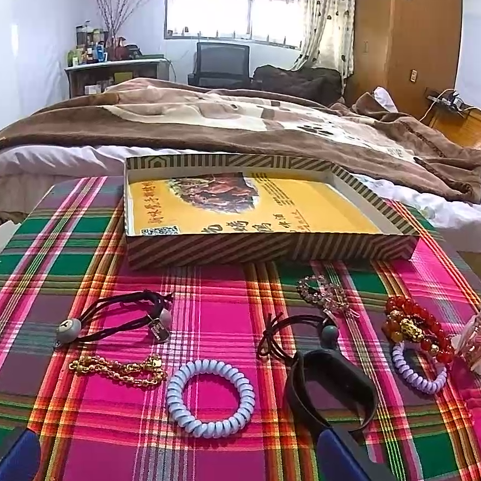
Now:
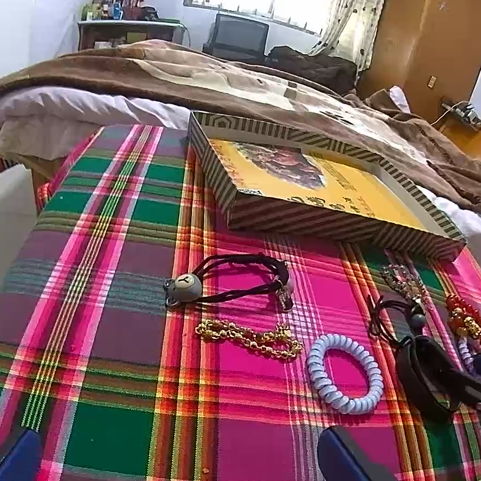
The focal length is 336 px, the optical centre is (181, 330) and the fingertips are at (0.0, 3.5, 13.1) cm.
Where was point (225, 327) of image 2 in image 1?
[95, 362]
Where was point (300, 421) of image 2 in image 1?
[147, 444]
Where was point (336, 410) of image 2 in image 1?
[190, 434]
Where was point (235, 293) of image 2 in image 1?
[108, 331]
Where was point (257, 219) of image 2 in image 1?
[153, 257]
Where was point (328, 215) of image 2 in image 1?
[226, 239]
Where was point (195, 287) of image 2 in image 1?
[72, 330]
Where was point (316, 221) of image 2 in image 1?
[215, 248]
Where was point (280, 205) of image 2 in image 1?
[170, 240]
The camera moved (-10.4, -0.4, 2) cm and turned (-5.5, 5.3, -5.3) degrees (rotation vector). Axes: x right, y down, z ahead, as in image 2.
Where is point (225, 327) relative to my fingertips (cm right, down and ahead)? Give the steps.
Same point in image 1: (95, 362)
Lens distortion: small
Corrected for the turn = (95, 362) rotated by (5.5, -5.3, 5.3) degrees = (60, 320)
Disparity in x = 60 - 225 = -165 px
Pixels from centre = 60 - 181 = -121 px
Depth = (focal length * move right - pixels from centre * move ahead) / disparity = (336 * (-10.4) - (-121) * 2) / (-165) = (-3494.4 - (-242)) / (-165) = -3252.4 / (-165) = 19.7 cm
Right of the camera = (x - centre x) * depth / focal length = (225 - 181) * 19.7 / 336 = 2.6 cm
Down from the camera = (y - centre y) * depth / focal length = (327 - 330) * 19.7 / 336 = -0.2 cm
From the fingertips = (right, down, depth) - fingertips = (2.6, -0.2, 19.7) - (0.0, 3.5, 13.1) = (2.6, -3.7, 6.6) cm
Is that point where the fingertips would close? no
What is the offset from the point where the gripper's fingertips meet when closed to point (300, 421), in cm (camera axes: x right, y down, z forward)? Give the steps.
Same point in image 1: (147, 444)
Lens distortion: significant, but it mostly cancels in the depth
Corrected for the turn = (147, 444) rotated by (5.5, -5.3, 5.3) degrees = (108, 406)
Disparity in x = 108 - 300 = -192 px
Pixels from centre = 108 - 181 = -73 px
Depth = (focal length * move right - pixels from centre * move ahead) / disparity = (336 * (-10.4) - (-73) * 2) / (-192) = (-3494.4 - (-146)) / (-192) = -3348.4 / (-192) = 17.4 cm
Right of the camera: about 6.6 cm
Down from the camera: about 5.1 cm
From the fingertips = (right, down, depth) - fingertips = (6.6, 5.1, 17.4) - (0.0, 3.5, 13.1) = (6.6, 1.6, 4.3) cm
Is that point where the fingertips would close? no
